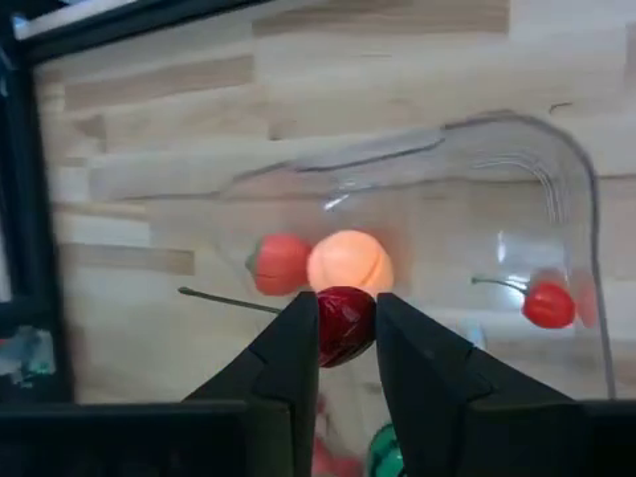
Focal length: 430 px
> Guess how far the dark-red berry at (345, 325) is from the lens. No need to be exact. Say it as you would aloud.
Four inches
> Which one is closer up, point (81, 216) or the small red cherry at (547, 305)?
The small red cherry at (547, 305)
> Checking: how far is the dark-red berry at (345, 325) from the small red cherry at (547, 305)? No need to be exact. Say it as you would aloud.
Seven inches
> Q: distance between point (361, 104) and point (154, 139)? No need to be exact. Say it as you would aloud.
Eight inches
> does point (489, 202) exceed 8 inches in distance from the camera
(yes/no)
Yes
> the depth at point (600, 168)? No need to be exact. Say it as you would aloud.
Nine inches
> Which is nearer to us in this shot, point (154, 139) or point (361, 104)?
Point (361, 104)
> Which is farther out, point (559, 48) or point (471, 240)?
Point (471, 240)
